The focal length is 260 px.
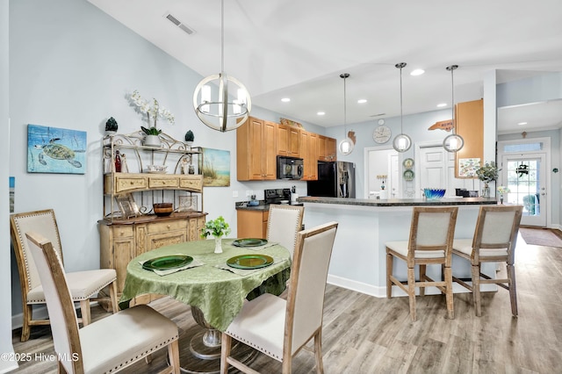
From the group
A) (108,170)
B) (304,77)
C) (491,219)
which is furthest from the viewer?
(304,77)

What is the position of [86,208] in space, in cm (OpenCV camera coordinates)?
(-202, 22, 273)

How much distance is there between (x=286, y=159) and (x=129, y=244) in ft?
10.1

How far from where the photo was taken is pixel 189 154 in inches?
144

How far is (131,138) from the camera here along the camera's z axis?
3.11 metres

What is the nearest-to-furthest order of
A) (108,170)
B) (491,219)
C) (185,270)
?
1. (185,270)
2. (491,219)
3. (108,170)

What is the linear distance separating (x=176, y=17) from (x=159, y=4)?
194 mm

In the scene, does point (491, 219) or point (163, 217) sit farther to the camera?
point (163, 217)

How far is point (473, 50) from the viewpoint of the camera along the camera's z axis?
3008 mm

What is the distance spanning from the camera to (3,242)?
5.85 feet

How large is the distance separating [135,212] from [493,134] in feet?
15.3

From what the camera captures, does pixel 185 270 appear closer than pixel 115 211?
Yes

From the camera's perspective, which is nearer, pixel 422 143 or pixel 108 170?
pixel 108 170

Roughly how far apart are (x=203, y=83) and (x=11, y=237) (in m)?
2.03

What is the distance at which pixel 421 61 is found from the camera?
3229mm

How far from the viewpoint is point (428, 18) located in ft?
8.15

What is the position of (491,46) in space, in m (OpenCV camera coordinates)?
(2.32, -1.56, 2.91)

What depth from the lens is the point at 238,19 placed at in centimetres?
275

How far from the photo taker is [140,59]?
3160 millimetres

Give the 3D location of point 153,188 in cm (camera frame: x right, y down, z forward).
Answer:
(-146, 2, 300)

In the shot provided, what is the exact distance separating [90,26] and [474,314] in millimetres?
4744

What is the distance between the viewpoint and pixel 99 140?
2.82 meters

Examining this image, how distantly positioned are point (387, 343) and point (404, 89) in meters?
3.65
